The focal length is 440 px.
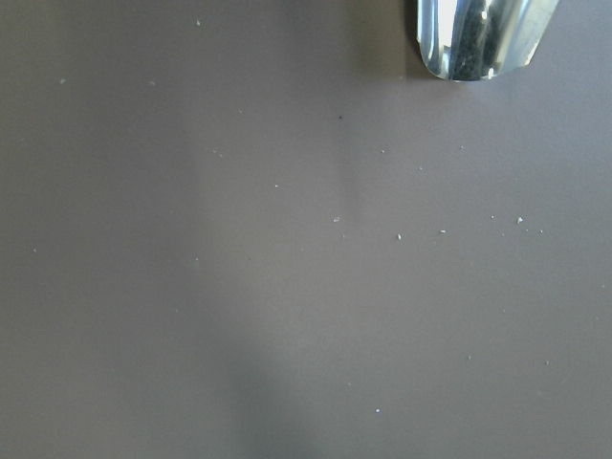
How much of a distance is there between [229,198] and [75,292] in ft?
0.366

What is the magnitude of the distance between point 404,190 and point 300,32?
0.115 metres

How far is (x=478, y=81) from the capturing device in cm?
27.4

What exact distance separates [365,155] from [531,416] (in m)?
0.228

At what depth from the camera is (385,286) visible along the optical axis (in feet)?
0.961

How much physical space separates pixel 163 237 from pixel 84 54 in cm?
11.3

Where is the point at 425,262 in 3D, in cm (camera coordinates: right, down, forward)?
(7.8, 2.3, 29.3)

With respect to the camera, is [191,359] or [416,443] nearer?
[191,359]

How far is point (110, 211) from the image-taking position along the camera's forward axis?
10.50 inches

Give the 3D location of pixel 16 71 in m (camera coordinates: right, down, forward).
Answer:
(-0.163, -0.088, 0.247)

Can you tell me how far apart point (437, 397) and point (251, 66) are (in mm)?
253

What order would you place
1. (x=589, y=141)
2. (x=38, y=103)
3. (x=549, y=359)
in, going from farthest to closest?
1. (x=549, y=359)
2. (x=589, y=141)
3. (x=38, y=103)

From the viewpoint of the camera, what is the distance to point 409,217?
0.286 metres

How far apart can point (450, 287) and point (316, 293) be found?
3.59 inches

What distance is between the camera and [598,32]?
10.87 inches

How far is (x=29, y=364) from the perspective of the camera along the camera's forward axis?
278 mm

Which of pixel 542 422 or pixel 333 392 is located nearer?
pixel 333 392

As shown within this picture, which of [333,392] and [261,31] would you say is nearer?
[261,31]

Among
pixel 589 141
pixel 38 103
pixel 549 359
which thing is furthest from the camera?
pixel 549 359

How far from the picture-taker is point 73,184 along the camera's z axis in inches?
10.30

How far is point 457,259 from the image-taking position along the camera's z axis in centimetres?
29.4

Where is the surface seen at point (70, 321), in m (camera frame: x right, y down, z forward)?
(-0.148, 0.059, 0.276)

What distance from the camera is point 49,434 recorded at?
288mm
